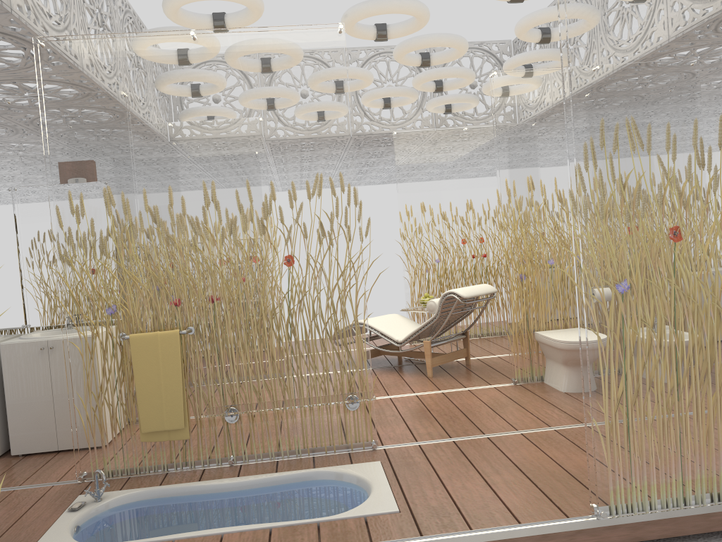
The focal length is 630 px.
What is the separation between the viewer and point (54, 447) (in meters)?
4.34

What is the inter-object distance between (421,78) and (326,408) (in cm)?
432

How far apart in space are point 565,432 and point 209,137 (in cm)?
283

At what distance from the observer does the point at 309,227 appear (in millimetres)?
3777

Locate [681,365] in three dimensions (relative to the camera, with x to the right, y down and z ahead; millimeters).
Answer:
(1390, 411, 2713)

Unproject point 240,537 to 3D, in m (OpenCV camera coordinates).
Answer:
(-0.55, 1.20, 2.83)

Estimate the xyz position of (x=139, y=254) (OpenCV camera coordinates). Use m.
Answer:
(-1.31, -0.10, 3.68)

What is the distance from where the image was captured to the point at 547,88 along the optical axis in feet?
17.0

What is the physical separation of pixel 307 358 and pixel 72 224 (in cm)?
158

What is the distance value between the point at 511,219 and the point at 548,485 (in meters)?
2.56

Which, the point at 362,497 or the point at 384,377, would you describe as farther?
the point at 384,377

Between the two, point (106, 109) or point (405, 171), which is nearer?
point (106, 109)

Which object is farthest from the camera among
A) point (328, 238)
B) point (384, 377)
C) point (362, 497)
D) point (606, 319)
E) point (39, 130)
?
point (384, 377)

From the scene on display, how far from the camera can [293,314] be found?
3785mm

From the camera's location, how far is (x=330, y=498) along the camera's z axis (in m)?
3.29

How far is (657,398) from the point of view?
271 centimetres

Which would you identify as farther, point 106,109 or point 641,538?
point 106,109

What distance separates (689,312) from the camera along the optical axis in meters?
2.71

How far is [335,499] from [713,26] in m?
2.84

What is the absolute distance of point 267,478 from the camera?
11.6ft

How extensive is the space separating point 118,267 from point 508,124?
3251mm

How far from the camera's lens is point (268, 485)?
11.6ft

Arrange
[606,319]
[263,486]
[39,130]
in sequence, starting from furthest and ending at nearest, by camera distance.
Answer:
[39,130] → [263,486] → [606,319]
